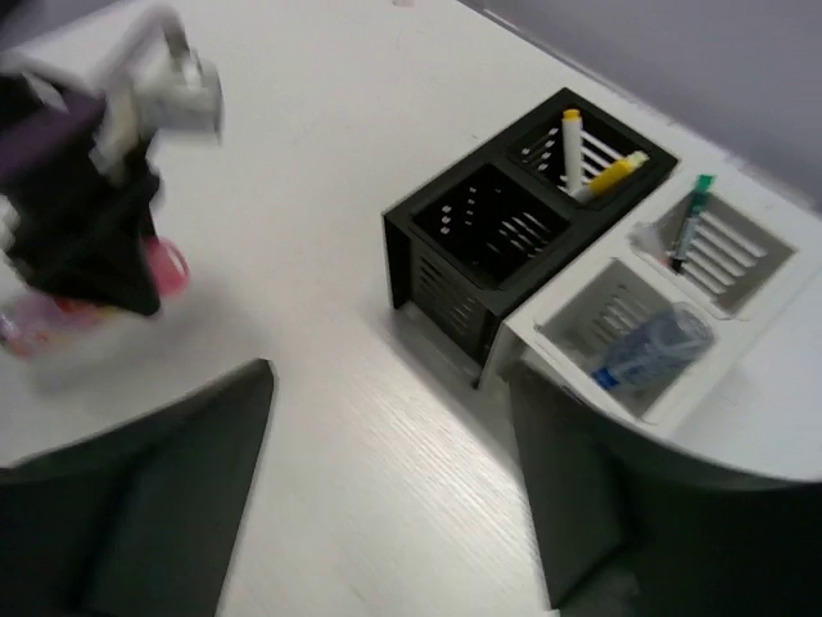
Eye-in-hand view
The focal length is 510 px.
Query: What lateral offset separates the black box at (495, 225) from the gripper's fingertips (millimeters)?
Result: Just about 70 mm to the right.
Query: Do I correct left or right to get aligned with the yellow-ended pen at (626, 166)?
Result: The answer is right.
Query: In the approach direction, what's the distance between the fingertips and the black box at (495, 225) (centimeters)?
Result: 22.2 cm more.
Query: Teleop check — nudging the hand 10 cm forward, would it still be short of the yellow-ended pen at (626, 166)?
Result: Yes.
